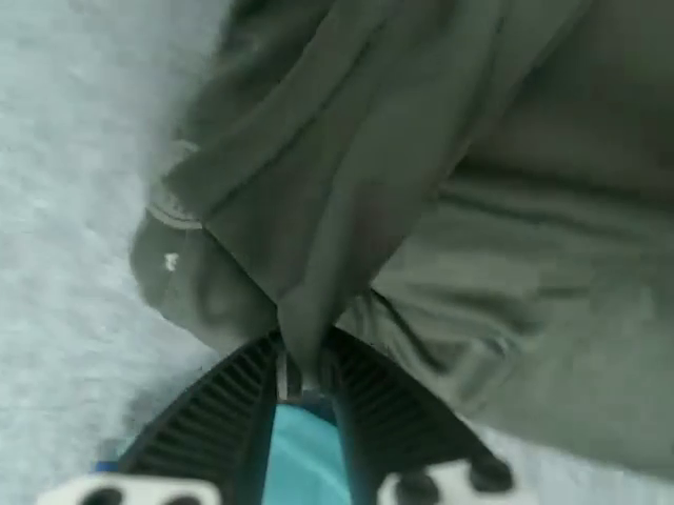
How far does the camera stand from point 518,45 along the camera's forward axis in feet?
0.454

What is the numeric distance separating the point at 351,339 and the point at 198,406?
45 mm

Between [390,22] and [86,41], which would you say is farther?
[86,41]

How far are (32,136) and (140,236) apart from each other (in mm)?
59

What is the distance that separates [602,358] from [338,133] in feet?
0.402

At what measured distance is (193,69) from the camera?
17.3 cm

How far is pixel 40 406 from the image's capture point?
0.793ft

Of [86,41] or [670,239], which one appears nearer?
[670,239]

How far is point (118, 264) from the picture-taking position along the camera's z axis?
206mm

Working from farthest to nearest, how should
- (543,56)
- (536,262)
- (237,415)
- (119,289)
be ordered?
(119,289)
(536,262)
(543,56)
(237,415)

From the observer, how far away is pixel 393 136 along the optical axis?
5.73 inches

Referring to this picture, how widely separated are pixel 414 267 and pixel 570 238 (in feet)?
0.167

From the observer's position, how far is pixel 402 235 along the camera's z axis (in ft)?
0.514

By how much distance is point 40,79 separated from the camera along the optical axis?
18.4cm

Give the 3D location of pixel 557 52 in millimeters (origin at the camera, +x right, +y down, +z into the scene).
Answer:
(64, -58, 139)

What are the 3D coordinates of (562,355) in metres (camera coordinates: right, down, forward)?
(0.082, 0.037, 0.172)

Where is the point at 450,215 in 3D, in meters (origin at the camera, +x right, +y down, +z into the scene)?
(0.038, -0.013, 0.156)

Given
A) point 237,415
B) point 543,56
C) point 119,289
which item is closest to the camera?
point 237,415

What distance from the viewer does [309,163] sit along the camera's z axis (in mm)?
157

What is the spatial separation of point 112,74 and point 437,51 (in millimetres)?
121

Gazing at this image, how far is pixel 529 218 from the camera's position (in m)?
0.154

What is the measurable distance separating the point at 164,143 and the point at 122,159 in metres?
0.020

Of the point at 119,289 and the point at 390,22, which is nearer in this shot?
the point at 390,22
